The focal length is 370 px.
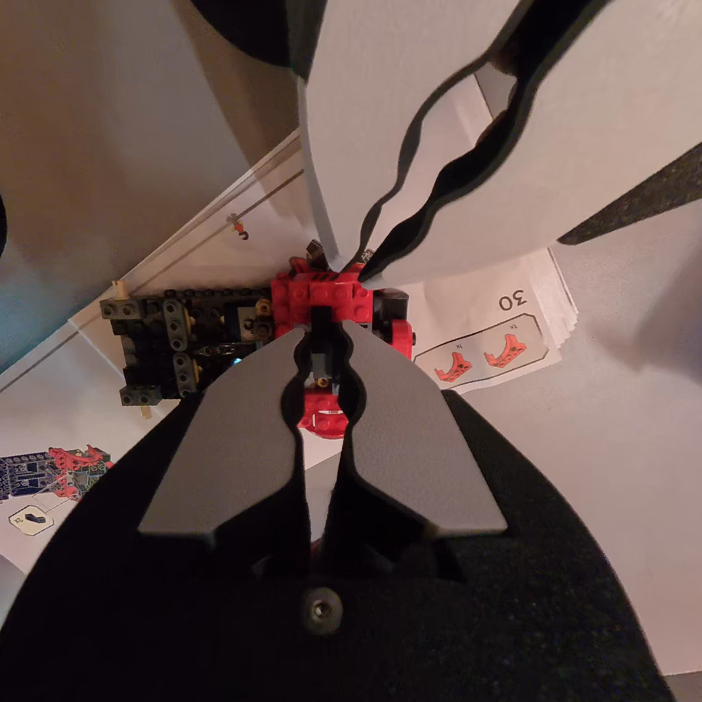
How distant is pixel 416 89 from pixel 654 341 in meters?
0.17

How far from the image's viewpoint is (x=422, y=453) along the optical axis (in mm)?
79

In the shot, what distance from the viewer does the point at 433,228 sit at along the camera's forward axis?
85mm

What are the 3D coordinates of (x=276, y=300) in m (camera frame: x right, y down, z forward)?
(-0.031, -0.020, 0.148)

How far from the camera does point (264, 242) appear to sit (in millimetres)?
153

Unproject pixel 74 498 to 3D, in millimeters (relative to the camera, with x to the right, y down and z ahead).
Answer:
(-173, 92, 215)

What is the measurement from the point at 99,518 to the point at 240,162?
0.13m

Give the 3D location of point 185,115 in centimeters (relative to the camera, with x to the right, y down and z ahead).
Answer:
(-6.2, -8.7, 13.4)

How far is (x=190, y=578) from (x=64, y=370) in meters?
0.17

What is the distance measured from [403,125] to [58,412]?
0.718 ft

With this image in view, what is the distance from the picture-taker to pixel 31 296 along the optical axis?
0.16 metres

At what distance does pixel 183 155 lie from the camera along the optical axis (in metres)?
0.14

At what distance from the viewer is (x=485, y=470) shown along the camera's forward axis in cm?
7.5

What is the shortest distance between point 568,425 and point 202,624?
7.62 inches

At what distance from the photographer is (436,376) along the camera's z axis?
179 millimetres

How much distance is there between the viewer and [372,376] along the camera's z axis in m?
0.10

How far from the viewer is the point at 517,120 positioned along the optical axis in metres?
0.07

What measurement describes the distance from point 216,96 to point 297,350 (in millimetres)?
100
